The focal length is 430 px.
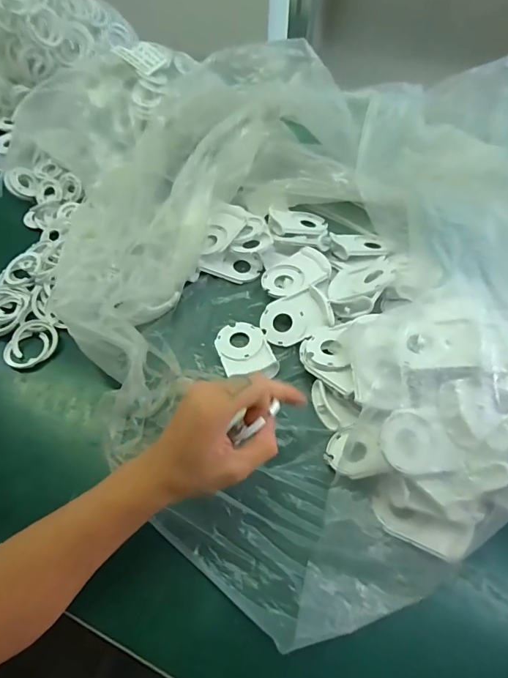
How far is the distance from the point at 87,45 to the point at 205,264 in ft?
1.605

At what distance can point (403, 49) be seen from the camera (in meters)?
1.810

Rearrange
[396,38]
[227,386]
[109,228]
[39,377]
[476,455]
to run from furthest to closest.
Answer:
[396,38]
[109,228]
[39,377]
[476,455]
[227,386]

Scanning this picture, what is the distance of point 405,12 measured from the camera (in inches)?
67.32

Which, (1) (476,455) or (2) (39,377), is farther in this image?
(2) (39,377)

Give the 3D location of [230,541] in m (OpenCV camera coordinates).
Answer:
(-0.021, 0.182, 0.373)

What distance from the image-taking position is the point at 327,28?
1.701 meters

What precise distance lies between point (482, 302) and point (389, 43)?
72.31 inches

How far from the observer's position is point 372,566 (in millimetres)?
362

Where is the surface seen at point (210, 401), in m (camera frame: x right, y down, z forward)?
(-0.031, 0.044, 0.296)

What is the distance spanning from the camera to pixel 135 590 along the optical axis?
34.7cm

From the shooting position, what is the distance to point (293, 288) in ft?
1.762

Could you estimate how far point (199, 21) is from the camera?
189.8 centimetres

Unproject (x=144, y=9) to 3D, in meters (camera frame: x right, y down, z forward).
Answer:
(-0.447, -1.335, 1.798)

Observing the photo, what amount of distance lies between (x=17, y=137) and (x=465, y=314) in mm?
641

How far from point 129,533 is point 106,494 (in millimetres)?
37

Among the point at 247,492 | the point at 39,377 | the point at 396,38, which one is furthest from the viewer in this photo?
the point at 396,38

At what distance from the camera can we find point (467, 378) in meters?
0.373

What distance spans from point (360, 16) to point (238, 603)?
2.058 meters

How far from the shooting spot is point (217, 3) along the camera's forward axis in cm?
196.2

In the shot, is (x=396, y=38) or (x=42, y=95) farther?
(x=396, y=38)

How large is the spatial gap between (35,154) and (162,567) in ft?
2.063
